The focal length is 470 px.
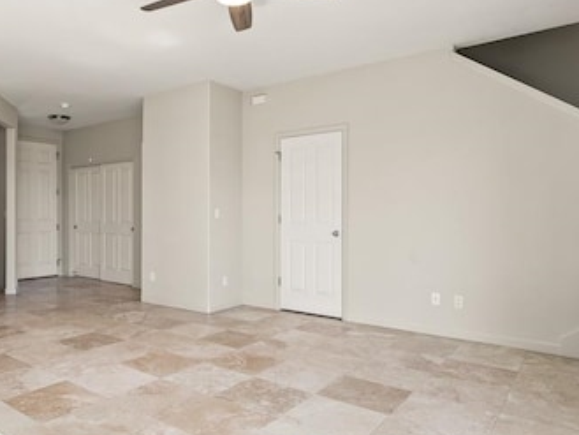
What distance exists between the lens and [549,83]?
540 centimetres

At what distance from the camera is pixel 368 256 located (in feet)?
17.4

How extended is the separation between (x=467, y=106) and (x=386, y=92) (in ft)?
2.56

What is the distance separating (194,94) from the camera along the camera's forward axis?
18.3 feet

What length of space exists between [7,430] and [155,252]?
3.76 meters

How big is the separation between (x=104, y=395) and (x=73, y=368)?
0.61m

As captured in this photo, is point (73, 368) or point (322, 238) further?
point (322, 238)

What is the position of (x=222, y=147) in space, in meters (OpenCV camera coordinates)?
(-0.87, -0.87, 5.71)

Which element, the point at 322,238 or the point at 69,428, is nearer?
the point at 69,428

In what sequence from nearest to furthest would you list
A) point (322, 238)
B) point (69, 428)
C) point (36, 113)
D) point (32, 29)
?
point (69, 428) → point (32, 29) → point (322, 238) → point (36, 113)

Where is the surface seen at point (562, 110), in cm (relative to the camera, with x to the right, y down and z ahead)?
(217, -90, 451)

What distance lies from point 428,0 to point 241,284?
147 inches

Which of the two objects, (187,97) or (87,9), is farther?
(187,97)

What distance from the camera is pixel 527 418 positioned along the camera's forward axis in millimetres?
3125

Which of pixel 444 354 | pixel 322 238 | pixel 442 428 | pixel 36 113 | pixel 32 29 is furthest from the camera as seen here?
pixel 36 113

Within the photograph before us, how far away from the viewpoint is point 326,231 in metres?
5.54

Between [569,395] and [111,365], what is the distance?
124 inches

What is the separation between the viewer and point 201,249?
553 cm

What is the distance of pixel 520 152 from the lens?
4.68 m

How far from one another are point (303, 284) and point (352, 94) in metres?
2.21

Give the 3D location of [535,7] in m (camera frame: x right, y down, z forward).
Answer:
(1.82, -1.62, 4.12)

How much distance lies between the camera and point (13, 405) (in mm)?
2540

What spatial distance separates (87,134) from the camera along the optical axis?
25.5ft
